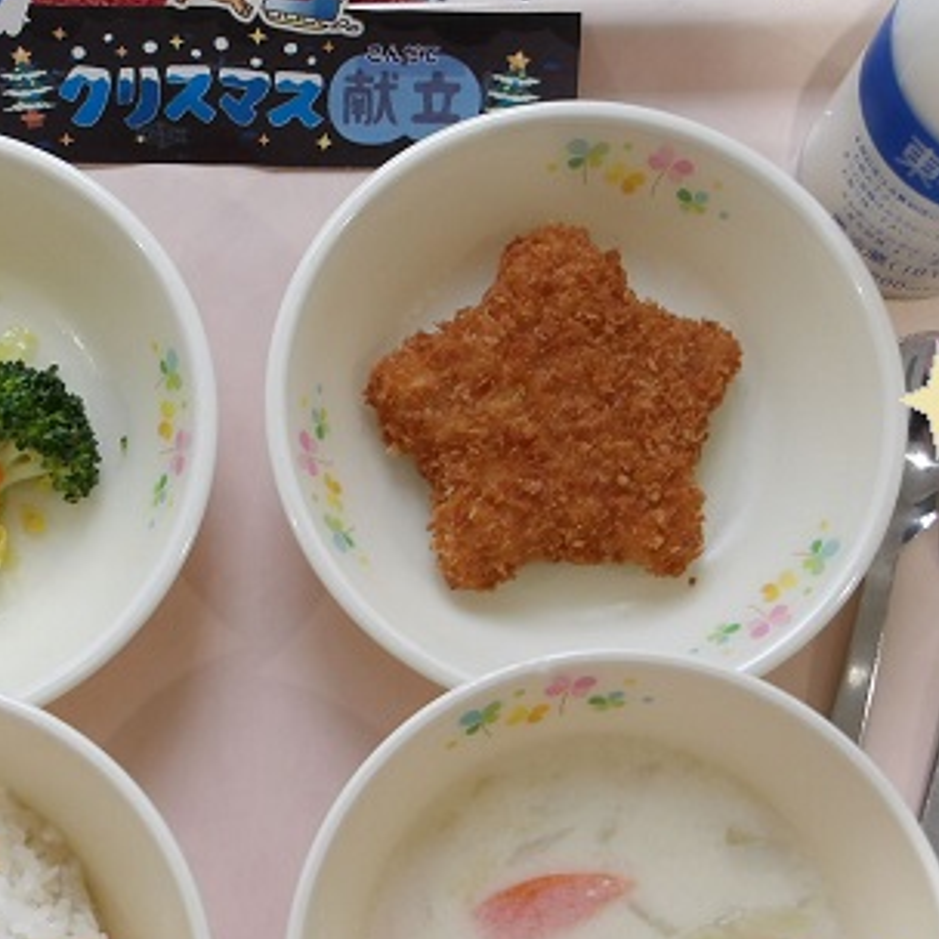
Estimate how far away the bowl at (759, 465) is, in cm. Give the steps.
Opposite edges: (264, 386), (905, 386)
Real span ≈ 15.0 cm
Apparent span = 905 - 264 = 641 px
Focal length ≈ 1540 px
Depth = focal length × real span / apparent span = 1540 × 15.0 / 641 = 36.0 cm
